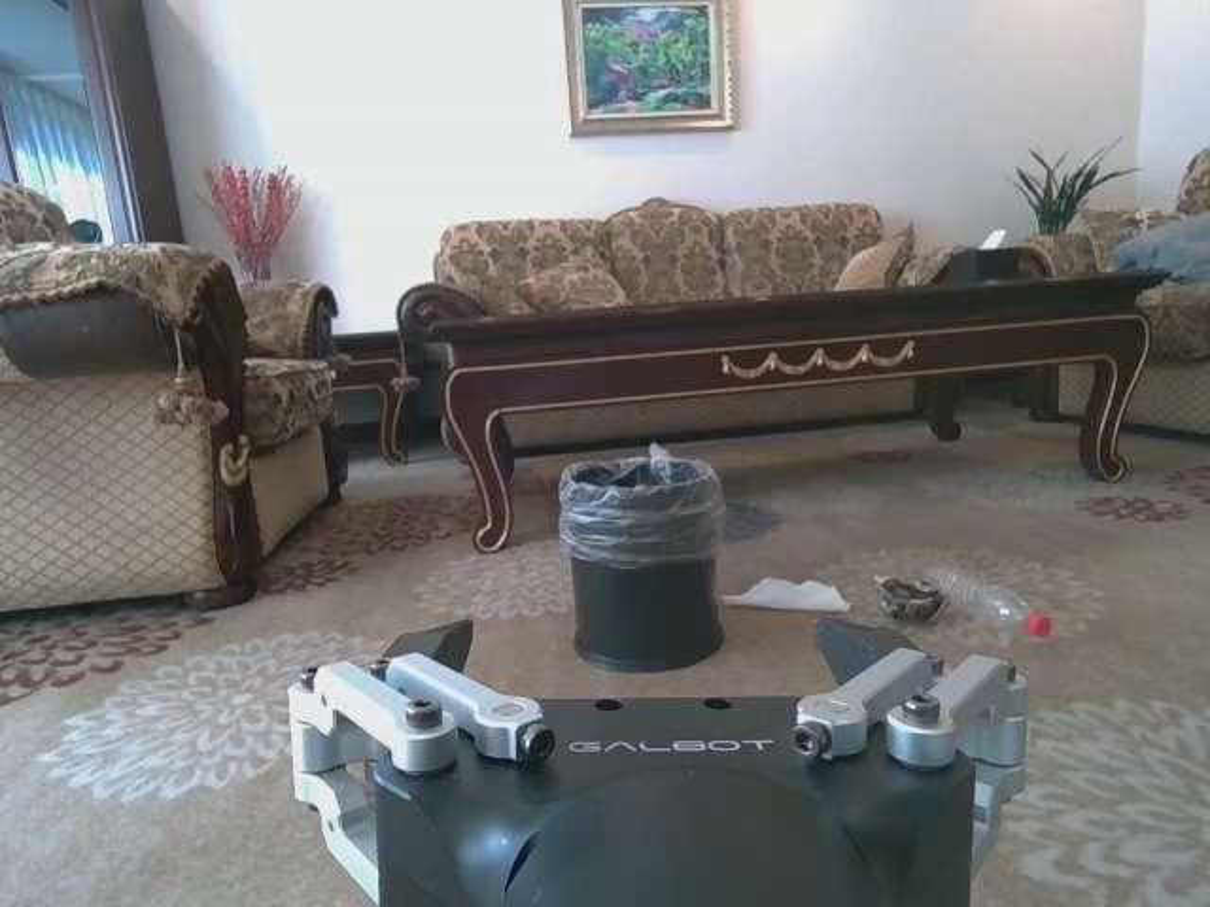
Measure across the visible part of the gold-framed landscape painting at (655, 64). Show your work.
True span ~ 77.7 cm
Edge pixels: (568, 68), (732, 62)
Apparent span = sqrt((732 - 568)**2 + (68 - 62)**2) = 164 px
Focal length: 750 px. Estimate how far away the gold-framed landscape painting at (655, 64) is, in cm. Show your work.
Distance = focal length * true span / apparent span = 750 * 77.7 / 164 = 355.3 cm
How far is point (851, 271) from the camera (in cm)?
321.7
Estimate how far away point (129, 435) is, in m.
1.292
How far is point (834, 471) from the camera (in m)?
2.172
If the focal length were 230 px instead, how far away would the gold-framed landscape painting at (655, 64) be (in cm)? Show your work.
Distance = focal length * true span / apparent span = 230 * 77.7 / 164 = 109.0 cm
